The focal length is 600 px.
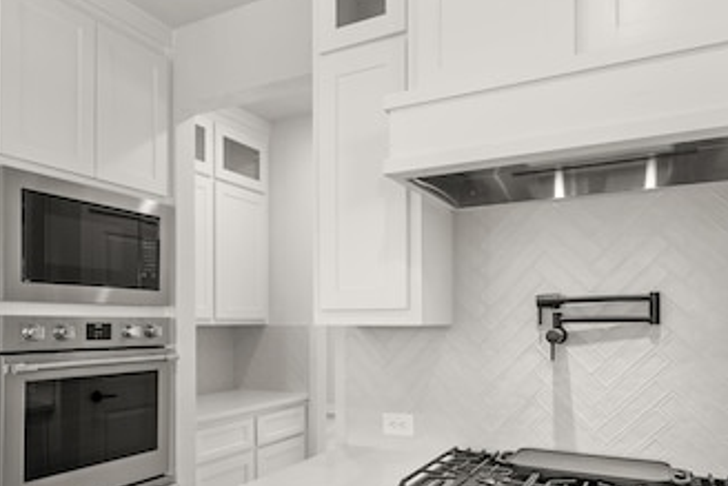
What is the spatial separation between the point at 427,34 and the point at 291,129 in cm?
265

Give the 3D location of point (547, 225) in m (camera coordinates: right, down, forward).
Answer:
(0.59, -0.04, 2.01)

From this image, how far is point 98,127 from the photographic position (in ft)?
8.26

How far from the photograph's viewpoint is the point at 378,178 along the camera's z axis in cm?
193

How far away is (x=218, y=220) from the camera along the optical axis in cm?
379

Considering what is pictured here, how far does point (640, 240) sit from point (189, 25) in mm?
2195

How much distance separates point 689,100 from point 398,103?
689 mm

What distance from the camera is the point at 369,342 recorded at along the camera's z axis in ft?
7.30

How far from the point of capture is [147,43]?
9.26 feet

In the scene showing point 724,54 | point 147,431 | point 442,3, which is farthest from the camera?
point 147,431

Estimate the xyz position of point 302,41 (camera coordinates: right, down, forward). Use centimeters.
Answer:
(-26, -82, 267)

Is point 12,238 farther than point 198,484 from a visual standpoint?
No

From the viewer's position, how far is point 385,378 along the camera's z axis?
7.15ft

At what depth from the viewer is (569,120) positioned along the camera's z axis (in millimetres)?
1512

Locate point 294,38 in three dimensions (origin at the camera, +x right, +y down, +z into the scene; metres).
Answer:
(-0.30, -0.83, 2.70)

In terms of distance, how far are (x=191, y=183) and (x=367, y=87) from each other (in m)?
1.32

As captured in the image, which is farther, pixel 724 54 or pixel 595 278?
pixel 595 278

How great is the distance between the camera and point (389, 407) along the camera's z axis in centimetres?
215

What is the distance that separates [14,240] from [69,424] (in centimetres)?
72

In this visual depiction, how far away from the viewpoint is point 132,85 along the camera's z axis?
2.70 meters

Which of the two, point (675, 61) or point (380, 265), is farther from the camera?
point (380, 265)

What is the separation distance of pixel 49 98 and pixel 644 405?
2317mm

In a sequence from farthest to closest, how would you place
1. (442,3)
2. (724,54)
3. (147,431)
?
1. (147,431)
2. (442,3)
3. (724,54)
